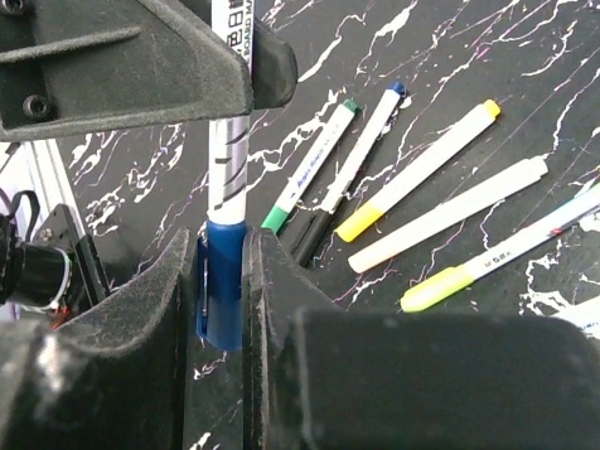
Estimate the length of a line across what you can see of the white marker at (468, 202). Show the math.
Physical size ≈ 12.2 cm
Endpoints: (351, 264), (544, 163)
Size in the image = √((544 − 351)² + (264 − 163)²) = 218 px
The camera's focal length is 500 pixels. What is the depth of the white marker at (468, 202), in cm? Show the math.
Distance = focal length × physical size / size in the image = 500 × 12.2 / 218 = 28.0 cm
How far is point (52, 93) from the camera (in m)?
0.147
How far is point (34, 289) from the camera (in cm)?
48.1
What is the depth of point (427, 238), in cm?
29.3
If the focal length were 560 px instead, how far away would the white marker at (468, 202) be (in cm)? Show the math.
Distance = focal length × physical size / size in the image = 560 × 12.2 / 218 = 31.3 cm
